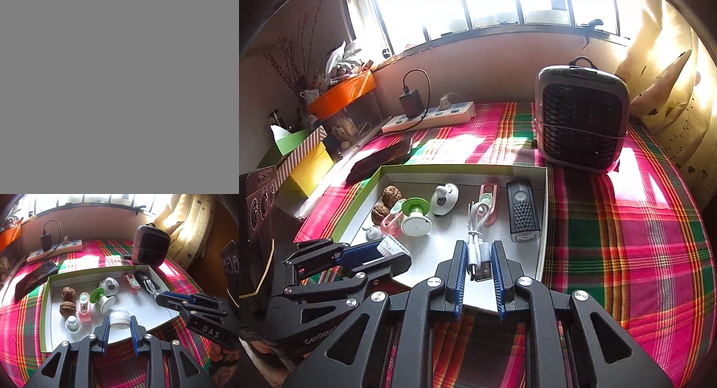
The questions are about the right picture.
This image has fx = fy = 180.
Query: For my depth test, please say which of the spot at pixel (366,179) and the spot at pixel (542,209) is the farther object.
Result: the spot at pixel (366,179)
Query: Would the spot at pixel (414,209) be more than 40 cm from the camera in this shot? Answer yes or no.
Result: no
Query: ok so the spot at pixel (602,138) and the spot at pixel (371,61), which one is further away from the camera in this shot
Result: the spot at pixel (371,61)
